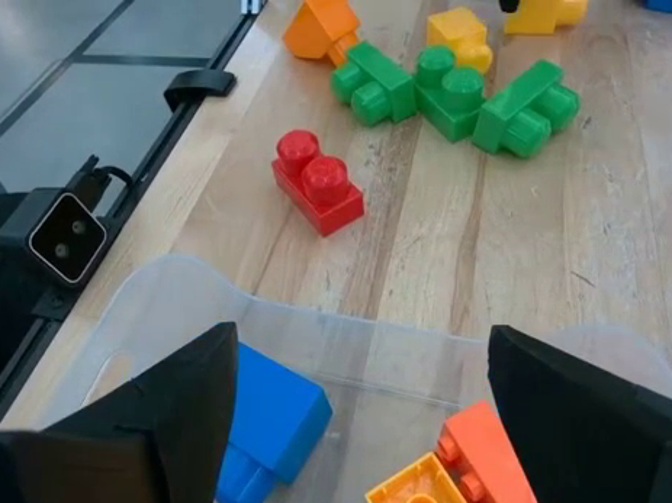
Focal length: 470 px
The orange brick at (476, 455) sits 4 inches from the gripper's fingertips.
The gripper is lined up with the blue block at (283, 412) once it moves 1 inch left and 3 inches down.
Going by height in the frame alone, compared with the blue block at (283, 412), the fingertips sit higher.
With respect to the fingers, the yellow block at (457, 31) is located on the right.
